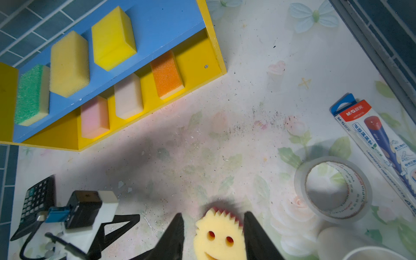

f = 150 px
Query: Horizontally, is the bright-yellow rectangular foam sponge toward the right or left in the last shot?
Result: Left.
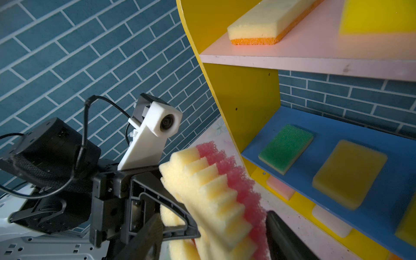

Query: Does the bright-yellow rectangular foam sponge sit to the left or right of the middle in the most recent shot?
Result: Right.
